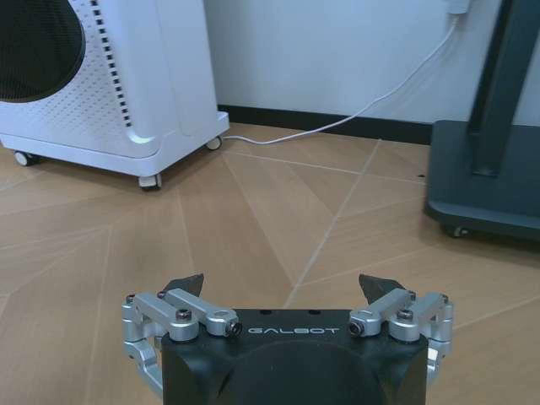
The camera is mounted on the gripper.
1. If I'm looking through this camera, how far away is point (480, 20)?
~28.8 in
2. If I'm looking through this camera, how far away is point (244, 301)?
~18.9 in
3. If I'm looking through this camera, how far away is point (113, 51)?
~23.1 in
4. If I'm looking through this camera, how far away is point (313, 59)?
~37.0 in
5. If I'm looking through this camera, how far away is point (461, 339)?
~16.2 in
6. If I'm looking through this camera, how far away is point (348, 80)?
~36.4 in
